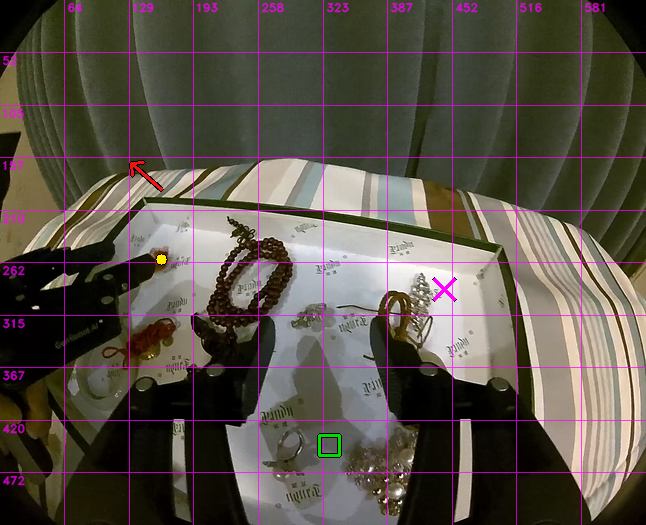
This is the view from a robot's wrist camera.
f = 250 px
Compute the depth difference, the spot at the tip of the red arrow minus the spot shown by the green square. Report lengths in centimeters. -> About 46.0 centimeters
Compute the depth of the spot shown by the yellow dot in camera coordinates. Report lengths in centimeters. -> About 18.0 centimeters
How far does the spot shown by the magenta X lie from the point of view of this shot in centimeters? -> About 16.7 centimeters
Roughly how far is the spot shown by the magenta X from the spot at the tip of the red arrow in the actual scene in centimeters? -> About 86.8 centimeters
